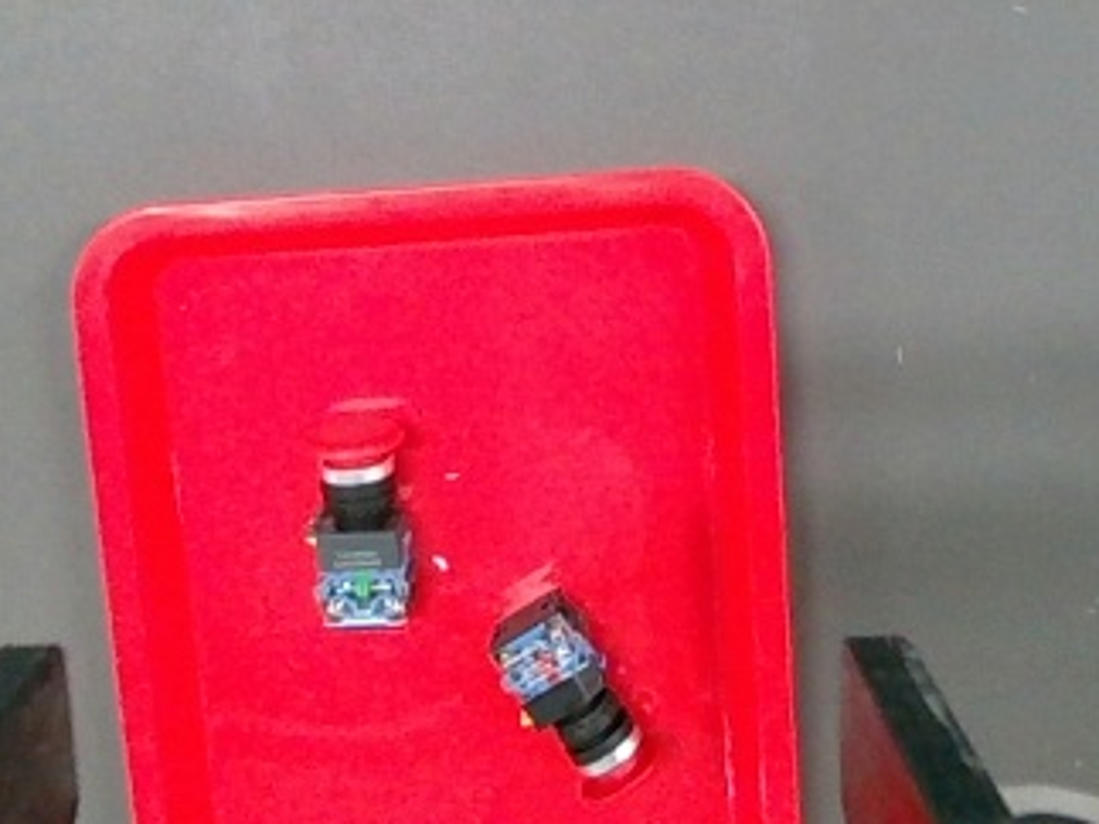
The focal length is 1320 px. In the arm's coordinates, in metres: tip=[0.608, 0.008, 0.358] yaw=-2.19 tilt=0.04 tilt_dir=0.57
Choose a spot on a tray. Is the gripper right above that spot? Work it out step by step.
Tray: at (199, 764)
Going straight down, the gripper lands at: (552, 317)
Offset right in the image ≈ -0.152 m
Offset up in the image ≈ -0.187 m
Image right, in the arm's axes = (cos(yaw), sin(yaw)) = (cos(-2.19), sin(-2.19)) = (-0.580, -0.814)
Image up, in the arm's axes = (-sin(yaw), cos(yaw)) = (0.814, -0.580)
Move = offset right × image right + offset up × image up = -0.152 × (-0.580, -0.814) + (-0.187) × (0.814, -0.580) = (-0.064, 0.232) m
Goal = tip + move = (0.608, 0.008) + (-0.064, 0.232) = (0.544, 0.240) m
Distance to move = √((-0.064)² + 0.232²) = 0.241 m
Lined up (within 0.02 m)? 0.241 ≥ 0.02, so no
